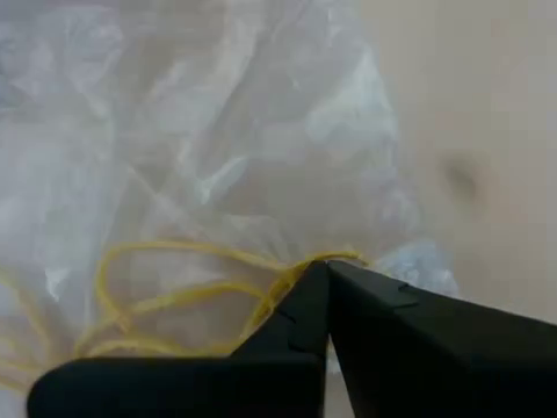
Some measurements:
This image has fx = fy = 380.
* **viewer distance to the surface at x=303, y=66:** 0.11 m
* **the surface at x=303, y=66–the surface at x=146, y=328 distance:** 0.09 m
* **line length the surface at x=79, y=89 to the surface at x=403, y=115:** 0.10 m
